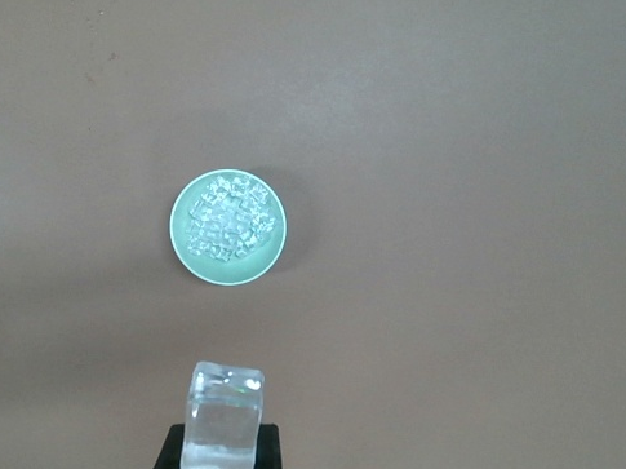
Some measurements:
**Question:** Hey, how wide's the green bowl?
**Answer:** About 133mm

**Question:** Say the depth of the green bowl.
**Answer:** About 601mm

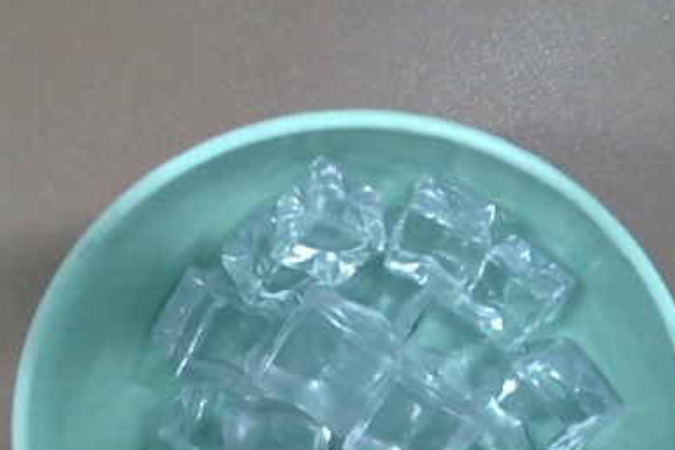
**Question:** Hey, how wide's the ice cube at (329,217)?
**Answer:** About 23mm

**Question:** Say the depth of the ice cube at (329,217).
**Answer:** About 143mm

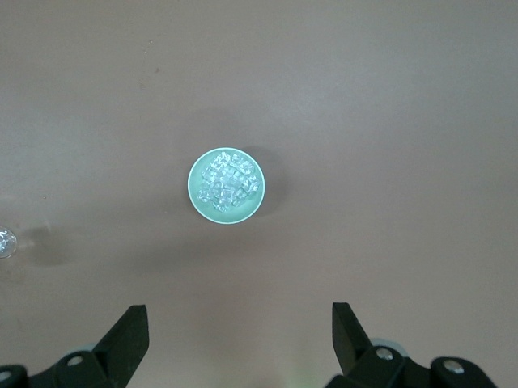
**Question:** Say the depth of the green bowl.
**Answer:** About 565mm

